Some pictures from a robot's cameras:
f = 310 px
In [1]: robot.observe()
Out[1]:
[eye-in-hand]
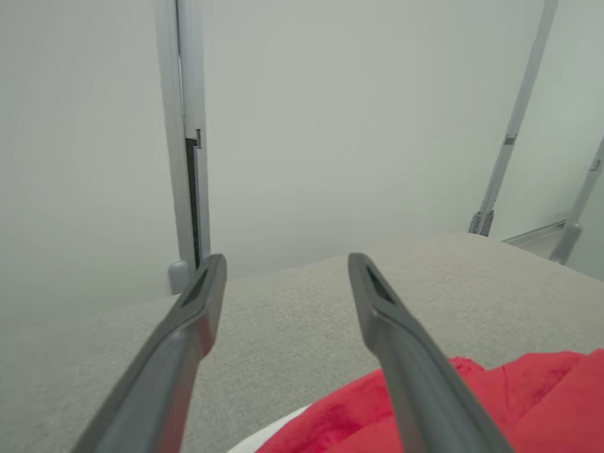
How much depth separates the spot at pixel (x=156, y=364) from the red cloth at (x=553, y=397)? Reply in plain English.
by 0.113 meters
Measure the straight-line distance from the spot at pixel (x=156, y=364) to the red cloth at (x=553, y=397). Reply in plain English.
Roughly 0.226 meters.
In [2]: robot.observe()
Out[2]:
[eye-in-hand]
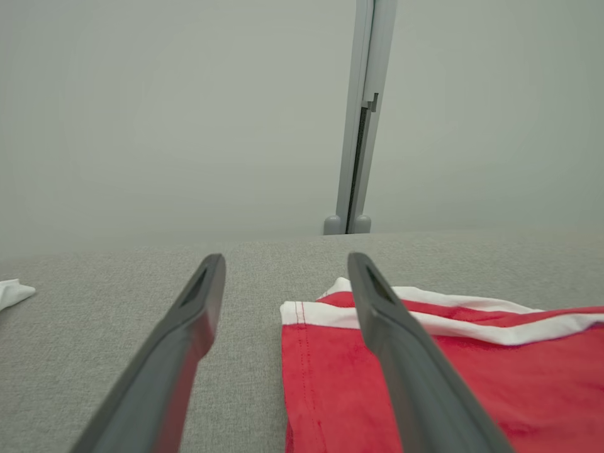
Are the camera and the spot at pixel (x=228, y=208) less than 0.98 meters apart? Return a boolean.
True
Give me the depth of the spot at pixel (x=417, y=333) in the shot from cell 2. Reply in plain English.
About 0.072 meters.
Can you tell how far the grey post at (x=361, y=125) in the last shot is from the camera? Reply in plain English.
Looks like 0.658 meters.
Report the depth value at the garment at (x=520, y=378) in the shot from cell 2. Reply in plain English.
It's about 0.181 meters away.
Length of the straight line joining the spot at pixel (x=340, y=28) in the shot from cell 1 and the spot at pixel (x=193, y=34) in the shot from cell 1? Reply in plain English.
It's about 0.289 meters.
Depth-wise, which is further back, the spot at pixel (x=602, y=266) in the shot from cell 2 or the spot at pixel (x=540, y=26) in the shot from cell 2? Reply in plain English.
The spot at pixel (x=540, y=26) in the shot from cell 2.
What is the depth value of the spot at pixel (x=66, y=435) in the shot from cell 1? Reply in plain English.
It's 0.179 meters away.
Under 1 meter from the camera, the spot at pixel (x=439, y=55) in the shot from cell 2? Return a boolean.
True
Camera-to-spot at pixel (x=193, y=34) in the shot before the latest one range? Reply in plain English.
Depth: 0.506 meters.
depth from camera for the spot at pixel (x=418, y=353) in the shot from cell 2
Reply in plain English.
Close to 0.067 meters.
